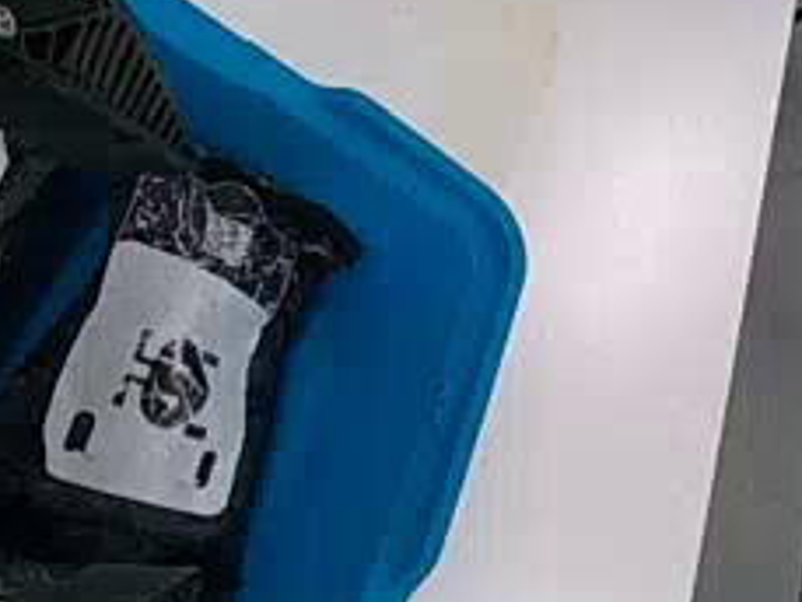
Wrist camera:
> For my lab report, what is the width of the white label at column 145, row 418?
Close to 4.9 cm.
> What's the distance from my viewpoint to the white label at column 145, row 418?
20.3 cm from the camera.
